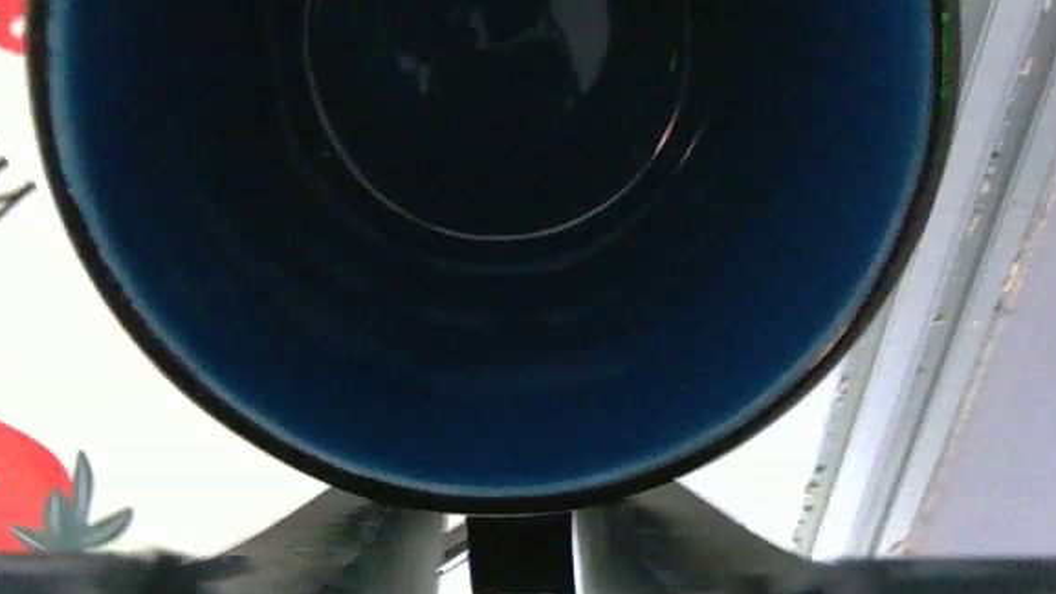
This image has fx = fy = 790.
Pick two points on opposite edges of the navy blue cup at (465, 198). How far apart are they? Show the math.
Actual size ~ 8.8 cm
Opposite edges: (57, 198), (932, 198)
Apparent size = 932 - 57 = 875 px
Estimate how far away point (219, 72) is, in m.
0.108
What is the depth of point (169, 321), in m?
0.083
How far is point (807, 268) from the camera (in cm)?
9.1
